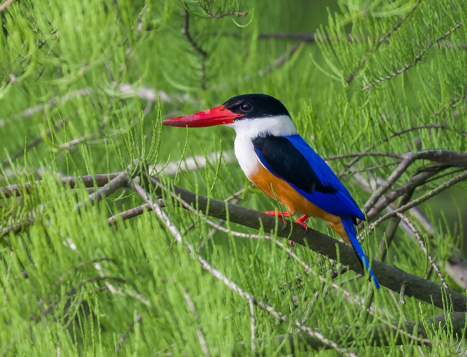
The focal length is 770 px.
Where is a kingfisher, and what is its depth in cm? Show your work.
Location: (284, 164)
Edges: (222, 104), (377, 282)
Size in pixels = sqrt((377 - 222)^2 + (282 - 104)^2) = 236 px
Real size: about 22.5 cm
Depth = focal length * real size / size in pixels = 770 * 22.5 / 236 = 73.4 cm
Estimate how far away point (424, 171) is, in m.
0.732
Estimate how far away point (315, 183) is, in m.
0.724
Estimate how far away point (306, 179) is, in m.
0.724
